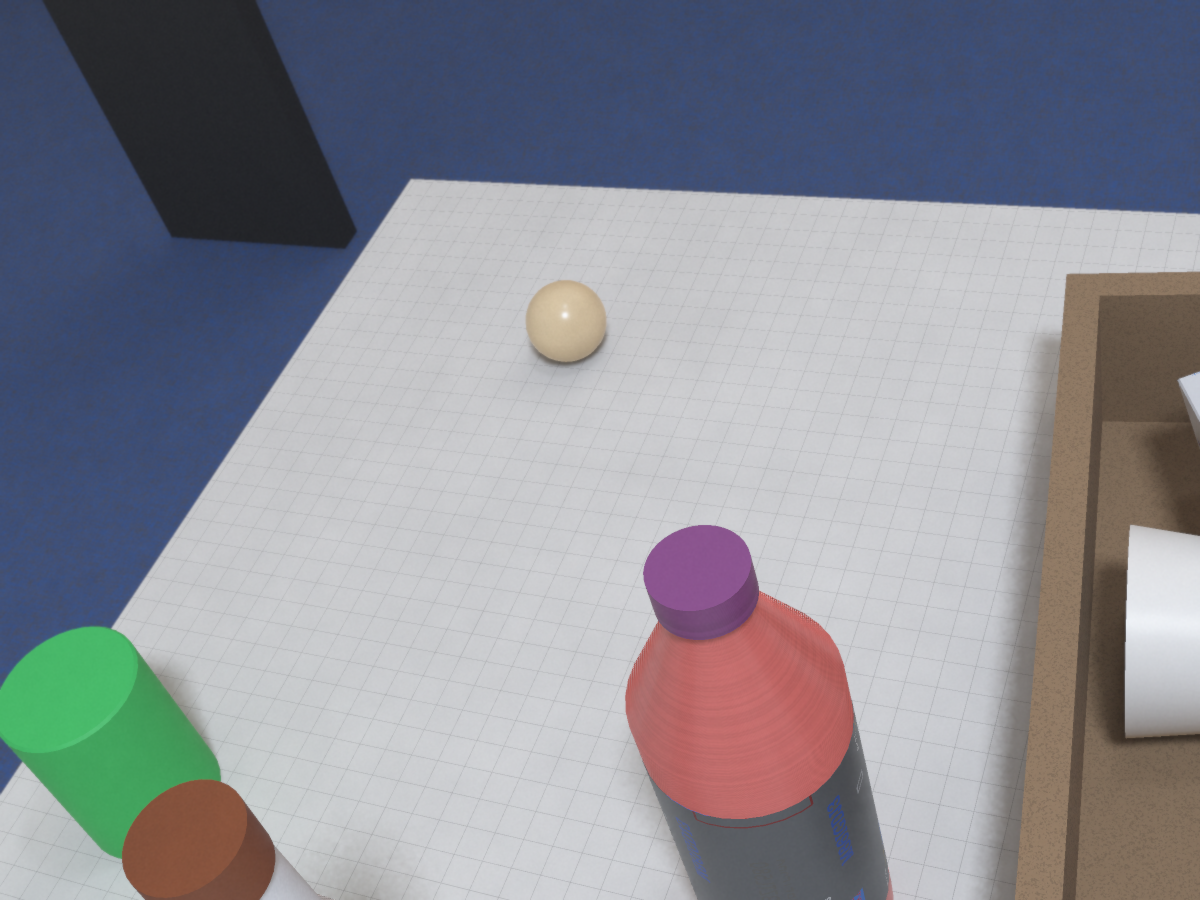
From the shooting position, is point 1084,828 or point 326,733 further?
point 326,733

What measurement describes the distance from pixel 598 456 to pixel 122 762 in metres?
0.254

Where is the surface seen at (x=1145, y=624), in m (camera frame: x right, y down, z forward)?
(0.180, 0.058, 0.529)

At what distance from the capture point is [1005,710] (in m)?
0.601

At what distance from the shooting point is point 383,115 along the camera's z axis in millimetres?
2314

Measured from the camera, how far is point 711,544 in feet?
1.447

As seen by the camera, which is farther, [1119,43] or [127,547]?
[1119,43]

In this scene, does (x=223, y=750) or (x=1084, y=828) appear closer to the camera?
(x=1084, y=828)

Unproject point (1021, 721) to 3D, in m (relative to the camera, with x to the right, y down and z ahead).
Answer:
(0.157, 0.101, 0.596)

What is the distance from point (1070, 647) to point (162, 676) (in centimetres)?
39.9

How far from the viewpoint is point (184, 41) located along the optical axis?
6.307 ft

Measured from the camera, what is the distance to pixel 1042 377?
2.336ft

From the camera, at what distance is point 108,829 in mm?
631

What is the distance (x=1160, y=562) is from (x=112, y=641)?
38.8 cm

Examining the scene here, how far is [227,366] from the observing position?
199.8cm

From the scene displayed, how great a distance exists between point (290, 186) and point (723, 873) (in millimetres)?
1680

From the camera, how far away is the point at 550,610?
687 millimetres
